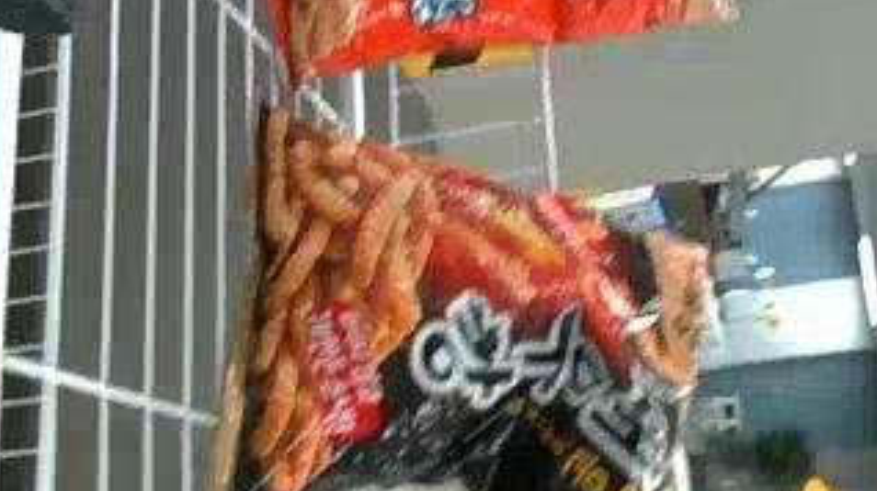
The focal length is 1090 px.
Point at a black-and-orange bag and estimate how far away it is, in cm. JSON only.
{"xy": [464, 354], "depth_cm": 39.7}
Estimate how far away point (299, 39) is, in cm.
45.6
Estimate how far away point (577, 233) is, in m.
0.43
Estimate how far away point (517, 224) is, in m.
0.41
